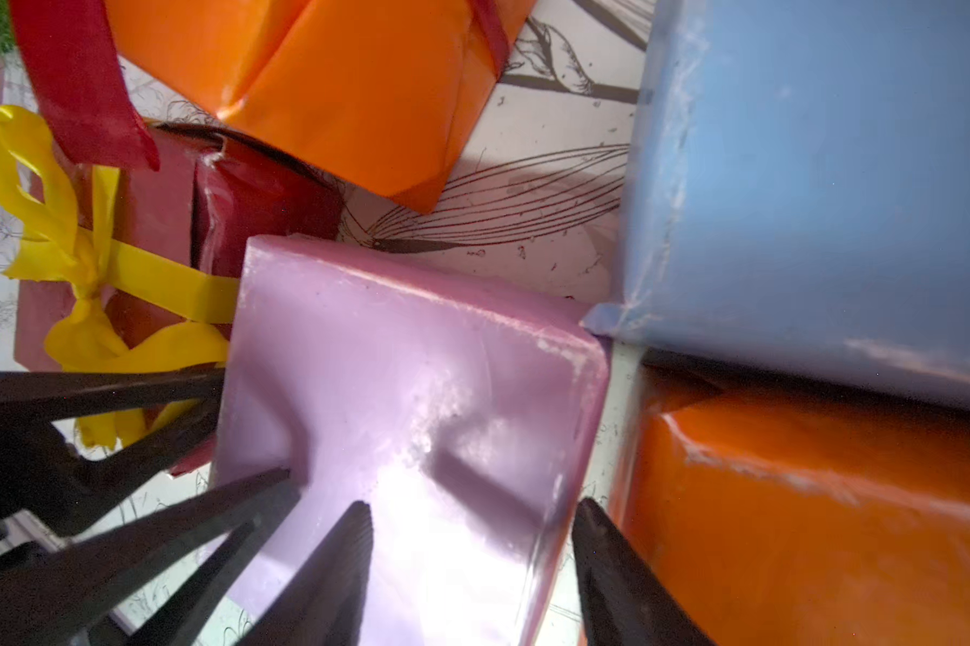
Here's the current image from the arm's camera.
Starting from the centre of the picture, which direction leads toward the plain orange box @ (x=803, y=502), left or right?
Answer: right
When adding a border on one side to centre the tied yellow bow @ (x=82, y=301), which side gets the border, left or right?
Answer: left
